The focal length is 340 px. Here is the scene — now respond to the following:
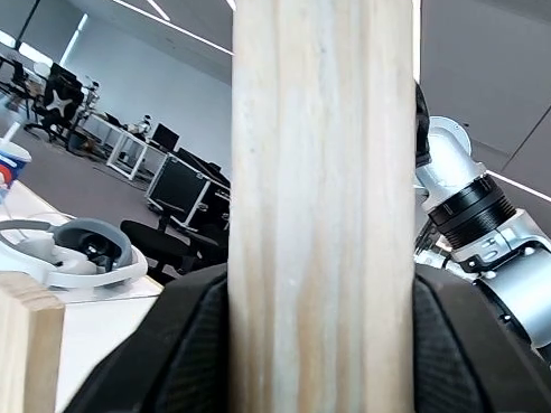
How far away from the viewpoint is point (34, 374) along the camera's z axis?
0.17m

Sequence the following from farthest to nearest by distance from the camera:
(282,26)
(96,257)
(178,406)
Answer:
(96,257), (282,26), (178,406)

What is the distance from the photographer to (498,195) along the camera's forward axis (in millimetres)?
259

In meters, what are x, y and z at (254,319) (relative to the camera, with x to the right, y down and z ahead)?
(-0.004, 0.024, 0.071)

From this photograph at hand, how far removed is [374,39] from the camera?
75 millimetres

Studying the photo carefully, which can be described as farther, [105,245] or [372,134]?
[105,245]

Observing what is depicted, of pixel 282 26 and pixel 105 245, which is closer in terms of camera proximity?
pixel 282 26

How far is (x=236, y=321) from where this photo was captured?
73mm

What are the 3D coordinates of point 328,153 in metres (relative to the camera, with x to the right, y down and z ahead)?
(0.011, -0.011, 0.073)

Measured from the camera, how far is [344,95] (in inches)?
2.92

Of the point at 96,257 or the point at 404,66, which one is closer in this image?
the point at 404,66

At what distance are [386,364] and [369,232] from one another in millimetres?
28

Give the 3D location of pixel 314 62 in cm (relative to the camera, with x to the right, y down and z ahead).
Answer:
(0.8, -3.0, 7.6)

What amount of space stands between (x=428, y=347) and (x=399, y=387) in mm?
12

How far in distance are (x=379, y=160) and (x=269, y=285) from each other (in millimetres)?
36

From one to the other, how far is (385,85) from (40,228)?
2.705 feet

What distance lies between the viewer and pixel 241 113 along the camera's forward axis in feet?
0.26

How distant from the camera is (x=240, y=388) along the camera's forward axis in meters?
0.07

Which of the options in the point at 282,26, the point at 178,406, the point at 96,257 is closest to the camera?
the point at 178,406

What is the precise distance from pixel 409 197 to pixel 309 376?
0.143 feet

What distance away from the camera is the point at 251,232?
7.4cm

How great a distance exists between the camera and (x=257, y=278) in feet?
0.24
